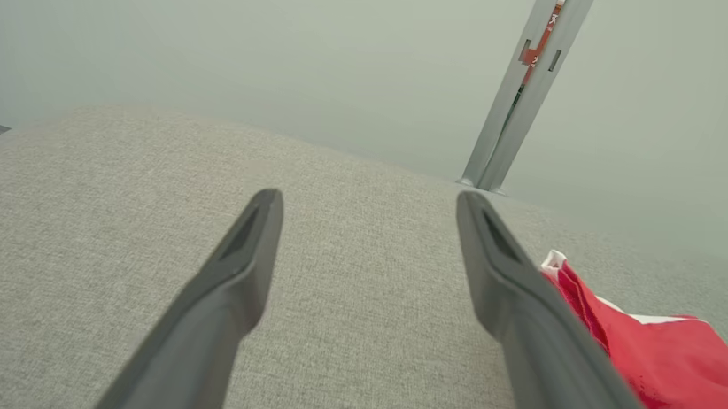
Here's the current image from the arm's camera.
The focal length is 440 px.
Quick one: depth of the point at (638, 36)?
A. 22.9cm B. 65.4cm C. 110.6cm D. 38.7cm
B. 65.4cm
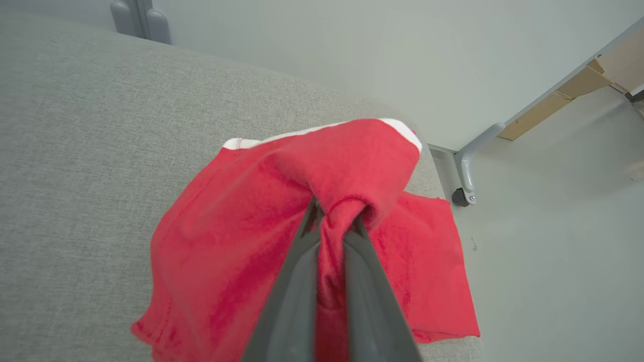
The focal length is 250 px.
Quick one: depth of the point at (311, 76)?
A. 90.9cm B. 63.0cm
B. 63.0cm
